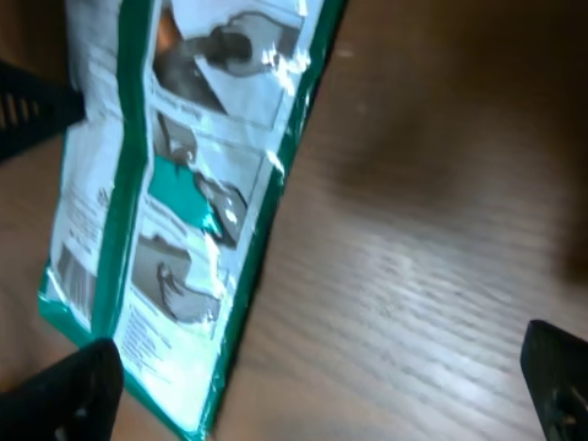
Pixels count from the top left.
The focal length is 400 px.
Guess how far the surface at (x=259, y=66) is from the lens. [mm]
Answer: 140 mm or so.
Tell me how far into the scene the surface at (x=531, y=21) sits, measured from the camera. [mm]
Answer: Estimated at 95 mm.
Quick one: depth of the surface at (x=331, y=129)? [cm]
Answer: Maybe 13.1 cm.
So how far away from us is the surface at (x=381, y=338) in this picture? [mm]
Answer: The surface at (x=381, y=338) sits about 140 mm away.
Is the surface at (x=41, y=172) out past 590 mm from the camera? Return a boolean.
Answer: False
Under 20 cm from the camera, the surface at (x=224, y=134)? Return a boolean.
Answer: True
